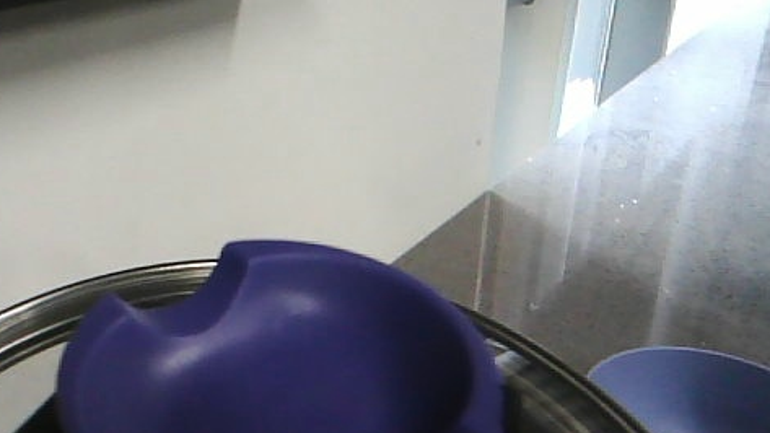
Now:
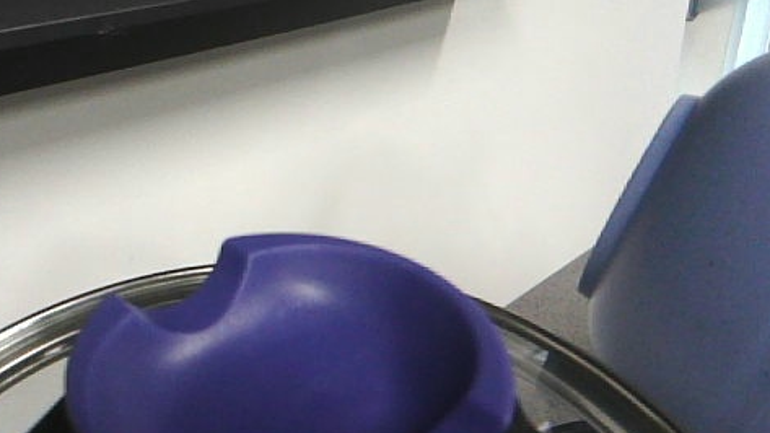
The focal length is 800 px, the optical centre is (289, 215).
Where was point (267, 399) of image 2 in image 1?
moved
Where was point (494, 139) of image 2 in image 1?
[307, 130]
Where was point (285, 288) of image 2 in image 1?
moved
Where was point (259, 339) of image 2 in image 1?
moved
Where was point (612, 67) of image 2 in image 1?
[433, 51]
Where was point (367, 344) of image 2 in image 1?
moved
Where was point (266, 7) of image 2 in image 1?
out of view
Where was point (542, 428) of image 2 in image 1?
on the gripper
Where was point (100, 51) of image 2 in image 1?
out of view
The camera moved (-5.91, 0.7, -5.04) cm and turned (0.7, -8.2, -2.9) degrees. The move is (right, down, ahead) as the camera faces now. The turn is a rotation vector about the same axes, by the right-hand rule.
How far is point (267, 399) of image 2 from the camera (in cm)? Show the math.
Match in image 1: it moved, so can't triangulate
Depth by eye ~ 11.2 cm
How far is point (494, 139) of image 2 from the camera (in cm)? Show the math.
Match in image 1: (307, 130)
Lens distortion: small
Without the rotation = (307, 130) rotated by (-0.7, 8.2, 2.9) degrees = (427, 143)
Disparity in x = 427 - 494 = -67 px
Pixels from centre = 427 - 289 = 138 px
Depth = (focal length * move right - pixels from centre * move ahead) / disparity = (800 * (-5.91) - 138 * (-5.04)) / (-67) = (-4728 - (-695.52)) / (-67) = -4032.48 / (-67) = 60.2 cm
